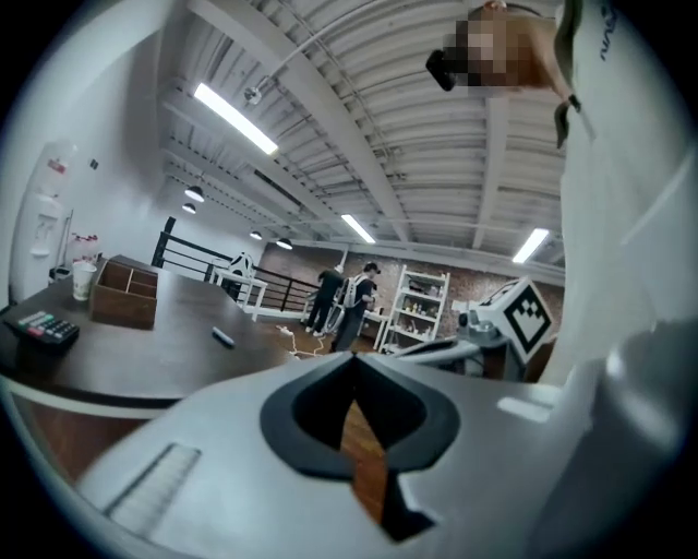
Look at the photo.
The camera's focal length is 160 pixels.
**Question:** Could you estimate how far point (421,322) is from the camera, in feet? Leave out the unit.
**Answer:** 11.6

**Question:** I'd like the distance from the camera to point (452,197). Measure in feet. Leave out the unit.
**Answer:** 7.5

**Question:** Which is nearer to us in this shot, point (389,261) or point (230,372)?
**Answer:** point (230,372)

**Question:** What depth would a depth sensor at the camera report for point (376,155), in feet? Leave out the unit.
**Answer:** 6.6

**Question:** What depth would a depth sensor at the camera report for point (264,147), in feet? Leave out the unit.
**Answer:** 5.1

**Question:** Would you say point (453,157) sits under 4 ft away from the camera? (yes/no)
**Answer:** no

